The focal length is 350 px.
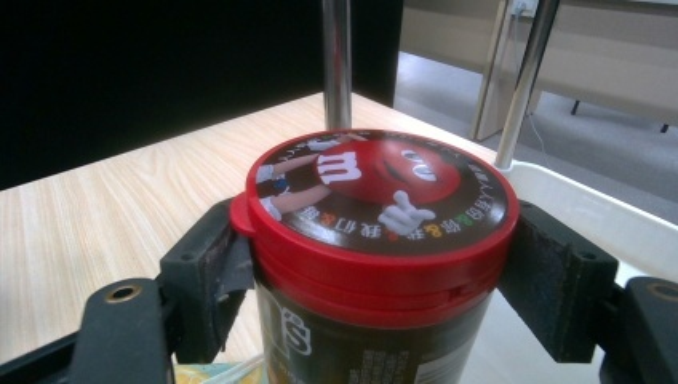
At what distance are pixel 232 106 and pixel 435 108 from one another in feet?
4.565

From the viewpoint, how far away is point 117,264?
1.005ft

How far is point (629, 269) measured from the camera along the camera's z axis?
0.814ft

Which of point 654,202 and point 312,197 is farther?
point 654,202

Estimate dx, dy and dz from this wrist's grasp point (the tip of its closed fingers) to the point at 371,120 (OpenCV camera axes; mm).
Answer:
(42, -115, 417)

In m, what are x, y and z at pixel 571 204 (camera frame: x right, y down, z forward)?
(0.185, 0.010, 0.274)

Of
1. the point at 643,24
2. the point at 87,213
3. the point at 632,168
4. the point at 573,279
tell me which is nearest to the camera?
the point at 573,279

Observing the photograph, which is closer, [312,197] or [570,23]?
[312,197]

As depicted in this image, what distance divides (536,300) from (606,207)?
23.5 cm

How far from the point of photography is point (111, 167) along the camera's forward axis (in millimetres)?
437

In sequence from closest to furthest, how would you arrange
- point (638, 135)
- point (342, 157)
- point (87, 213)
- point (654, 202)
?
point (342, 157) → point (87, 213) → point (654, 202) → point (638, 135)

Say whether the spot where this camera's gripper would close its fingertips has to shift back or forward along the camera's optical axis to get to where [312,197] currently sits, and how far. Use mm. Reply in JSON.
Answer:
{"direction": "back", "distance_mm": 38}

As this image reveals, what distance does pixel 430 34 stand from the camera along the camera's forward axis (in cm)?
165.4

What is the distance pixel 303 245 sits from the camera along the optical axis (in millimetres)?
63

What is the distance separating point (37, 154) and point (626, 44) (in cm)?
174.7

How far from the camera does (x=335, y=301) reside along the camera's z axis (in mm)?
64

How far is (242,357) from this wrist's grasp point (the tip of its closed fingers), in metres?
0.181

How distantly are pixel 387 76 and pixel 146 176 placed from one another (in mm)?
1064

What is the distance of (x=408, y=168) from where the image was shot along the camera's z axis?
86mm

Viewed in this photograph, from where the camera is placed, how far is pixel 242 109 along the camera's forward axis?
87.1 centimetres

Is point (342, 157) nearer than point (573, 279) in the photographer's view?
No

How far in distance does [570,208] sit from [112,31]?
2.502 feet

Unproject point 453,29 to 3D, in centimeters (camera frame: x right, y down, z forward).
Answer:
(52.0, -73.3, 156.3)

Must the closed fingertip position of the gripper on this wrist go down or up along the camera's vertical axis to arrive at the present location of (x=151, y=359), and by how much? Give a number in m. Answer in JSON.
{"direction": "down", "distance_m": 0.017}

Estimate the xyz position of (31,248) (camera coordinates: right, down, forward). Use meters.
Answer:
(-0.288, 0.054, 0.324)

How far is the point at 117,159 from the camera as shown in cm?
45.1

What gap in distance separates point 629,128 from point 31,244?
2.328 m
